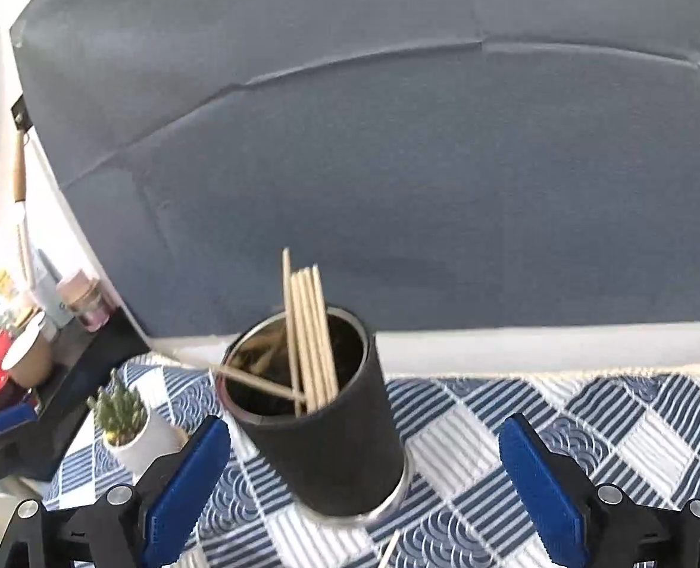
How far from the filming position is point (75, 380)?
451 millimetres

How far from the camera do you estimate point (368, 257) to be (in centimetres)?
38.6

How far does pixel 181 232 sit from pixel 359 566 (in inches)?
16.32

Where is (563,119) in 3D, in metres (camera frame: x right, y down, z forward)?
(0.178, -0.145, 0.251)

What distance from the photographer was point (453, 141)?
11.48 inches

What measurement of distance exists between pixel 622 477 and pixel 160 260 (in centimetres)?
59.8

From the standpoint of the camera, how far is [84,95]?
325mm

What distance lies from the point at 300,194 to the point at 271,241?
72 mm

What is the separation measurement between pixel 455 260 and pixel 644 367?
25.9 cm

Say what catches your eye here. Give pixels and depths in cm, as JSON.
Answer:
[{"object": "dark cylindrical holder", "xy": [328, 430], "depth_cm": 19.3}, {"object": "small potted succulent", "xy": [126, 424], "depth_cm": 30.7}, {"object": "blue-and-white checked cloth", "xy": [659, 460], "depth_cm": 21.8}]

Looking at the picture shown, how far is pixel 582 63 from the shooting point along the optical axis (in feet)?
0.708

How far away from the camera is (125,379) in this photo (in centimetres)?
50.1

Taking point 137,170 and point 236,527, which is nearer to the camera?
point 236,527

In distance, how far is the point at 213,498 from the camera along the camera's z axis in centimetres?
31.0

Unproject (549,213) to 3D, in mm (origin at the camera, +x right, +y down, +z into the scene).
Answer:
(188, -70, 306)

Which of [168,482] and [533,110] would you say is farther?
[533,110]

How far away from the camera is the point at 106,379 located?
1.668 feet

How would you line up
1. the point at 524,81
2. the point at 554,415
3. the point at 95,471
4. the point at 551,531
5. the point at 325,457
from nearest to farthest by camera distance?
the point at 551,531 < the point at 325,457 < the point at 524,81 < the point at 554,415 < the point at 95,471
